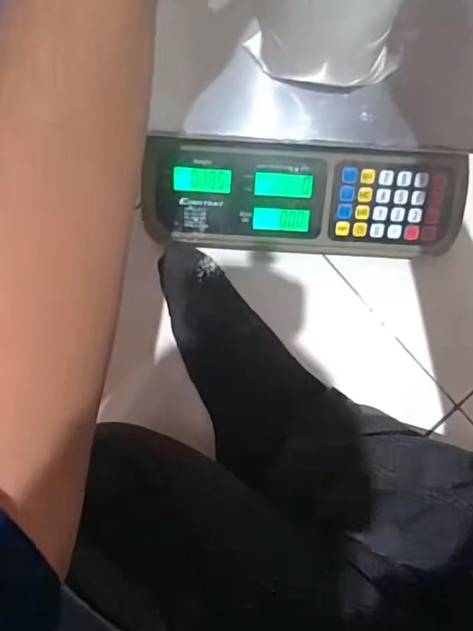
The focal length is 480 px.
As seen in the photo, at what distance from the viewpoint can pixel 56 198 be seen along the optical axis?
8.42 inches

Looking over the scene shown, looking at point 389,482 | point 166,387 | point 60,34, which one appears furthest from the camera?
point 166,387

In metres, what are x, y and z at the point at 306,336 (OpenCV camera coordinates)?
(0.078, 0.025, 0.527)

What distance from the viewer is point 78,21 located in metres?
0.21

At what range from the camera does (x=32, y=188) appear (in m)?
0.21

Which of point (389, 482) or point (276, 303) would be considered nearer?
point (389, 482)

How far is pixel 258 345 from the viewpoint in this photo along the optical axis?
454 millimetres

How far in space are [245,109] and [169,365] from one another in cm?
26.4

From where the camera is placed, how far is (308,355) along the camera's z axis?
52.5cm

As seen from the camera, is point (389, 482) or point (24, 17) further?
point (389, 482)

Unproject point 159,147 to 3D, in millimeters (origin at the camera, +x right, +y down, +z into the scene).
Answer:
(-71, -156, 474)

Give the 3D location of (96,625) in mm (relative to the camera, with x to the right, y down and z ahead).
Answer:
(-93, 207, 308)

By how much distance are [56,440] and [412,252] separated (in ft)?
1.35

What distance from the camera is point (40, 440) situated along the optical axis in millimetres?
211

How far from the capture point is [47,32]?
0.21 metres

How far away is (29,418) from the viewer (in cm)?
20.8

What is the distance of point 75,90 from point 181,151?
10.64 inches

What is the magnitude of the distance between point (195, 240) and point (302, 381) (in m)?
0.18

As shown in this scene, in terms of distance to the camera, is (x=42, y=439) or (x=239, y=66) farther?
(x=239, y=66)

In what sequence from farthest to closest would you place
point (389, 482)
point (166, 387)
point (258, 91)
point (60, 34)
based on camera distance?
point (166, 387)
point (258, 91)
point (389, 482)
point (60, 34)

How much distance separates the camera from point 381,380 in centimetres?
52.7

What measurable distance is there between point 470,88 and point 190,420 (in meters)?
0.42

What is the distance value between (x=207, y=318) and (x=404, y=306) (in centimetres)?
23.2
